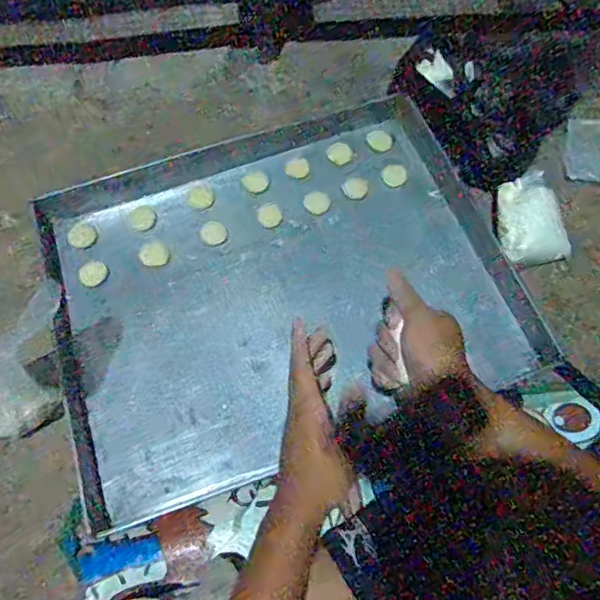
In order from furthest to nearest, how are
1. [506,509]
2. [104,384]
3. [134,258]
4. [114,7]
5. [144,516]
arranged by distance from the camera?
[114,7] > [134,258] > [104,384] > [144,516] > [506,509]

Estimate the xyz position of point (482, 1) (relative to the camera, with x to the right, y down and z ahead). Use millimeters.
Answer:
(229, -374, 699)

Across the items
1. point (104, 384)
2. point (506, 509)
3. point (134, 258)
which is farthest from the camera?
point (134, 258)

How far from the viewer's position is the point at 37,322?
0.655 meters

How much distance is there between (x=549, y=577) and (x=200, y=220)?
53.9 centimetres

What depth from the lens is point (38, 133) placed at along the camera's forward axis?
2.759 ft

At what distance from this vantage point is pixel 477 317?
0.672 meters

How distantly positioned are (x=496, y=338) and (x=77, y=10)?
0.746m

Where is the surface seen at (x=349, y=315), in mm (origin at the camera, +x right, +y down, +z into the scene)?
(59, 19, 669)

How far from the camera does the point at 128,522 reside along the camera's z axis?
55.7 cm

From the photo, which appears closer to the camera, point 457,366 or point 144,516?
point 457,366

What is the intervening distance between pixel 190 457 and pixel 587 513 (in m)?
0.382

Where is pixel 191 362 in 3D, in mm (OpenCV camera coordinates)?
(-127, 73, 653)

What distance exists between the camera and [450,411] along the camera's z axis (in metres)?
0.480

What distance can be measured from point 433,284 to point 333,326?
139 millimetres

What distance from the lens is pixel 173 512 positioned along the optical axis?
561mm

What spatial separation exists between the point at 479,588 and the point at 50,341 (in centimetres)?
51.2

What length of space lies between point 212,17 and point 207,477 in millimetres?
670

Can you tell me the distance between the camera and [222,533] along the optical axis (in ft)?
1.830

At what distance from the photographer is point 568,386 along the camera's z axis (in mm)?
633

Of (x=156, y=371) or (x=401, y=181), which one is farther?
(x=401, y=181)

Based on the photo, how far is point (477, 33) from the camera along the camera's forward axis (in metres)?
0.720
